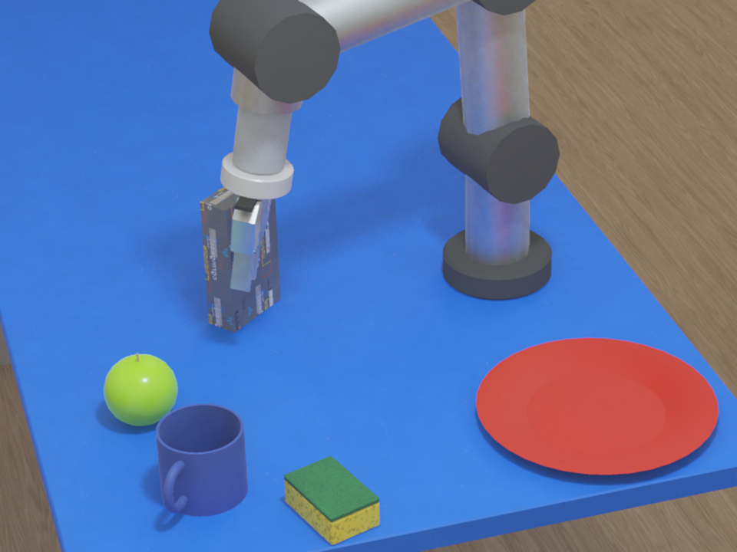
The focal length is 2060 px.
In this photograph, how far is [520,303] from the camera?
2.484 meters

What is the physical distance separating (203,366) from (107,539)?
32.7 cm

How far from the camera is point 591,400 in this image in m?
2.296

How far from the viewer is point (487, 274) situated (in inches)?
97.50

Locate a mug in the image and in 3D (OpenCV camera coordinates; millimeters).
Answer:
[202, 472], at (-170, 202, 2109)

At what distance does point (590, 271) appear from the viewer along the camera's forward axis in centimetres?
254.3

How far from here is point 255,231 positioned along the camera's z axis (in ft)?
7.461

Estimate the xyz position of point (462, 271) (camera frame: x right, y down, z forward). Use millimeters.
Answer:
(114, -5, 2487)

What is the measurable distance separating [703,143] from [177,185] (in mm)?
2003

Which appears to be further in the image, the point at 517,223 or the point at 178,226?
the point at 178,226

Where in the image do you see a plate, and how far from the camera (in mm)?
[596,405], 2286 mm

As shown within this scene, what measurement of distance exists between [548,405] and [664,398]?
13.0 cm

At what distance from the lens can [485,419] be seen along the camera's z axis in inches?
88.49

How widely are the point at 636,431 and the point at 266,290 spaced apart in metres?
0.498

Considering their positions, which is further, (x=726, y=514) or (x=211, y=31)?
(x=726, y=514)

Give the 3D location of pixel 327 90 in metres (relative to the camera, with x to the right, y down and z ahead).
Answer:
(-0.060, -0.272, 3.004)

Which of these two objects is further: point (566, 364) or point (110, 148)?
point (110, 148)

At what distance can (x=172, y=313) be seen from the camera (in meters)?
2.482

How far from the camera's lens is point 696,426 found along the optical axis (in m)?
2.231
